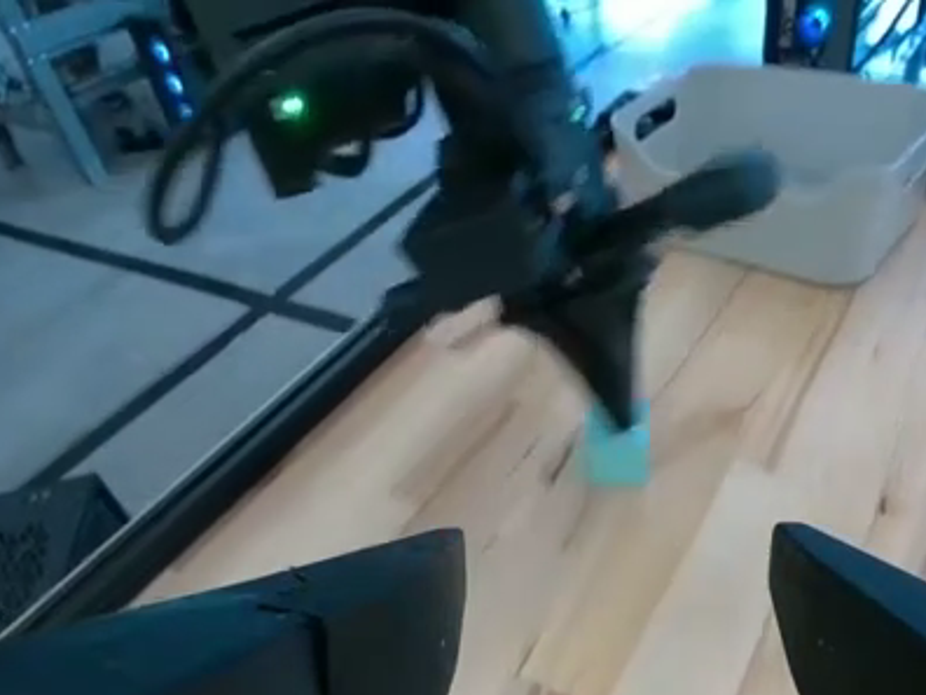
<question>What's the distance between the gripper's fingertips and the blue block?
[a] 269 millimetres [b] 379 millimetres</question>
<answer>a</answer>
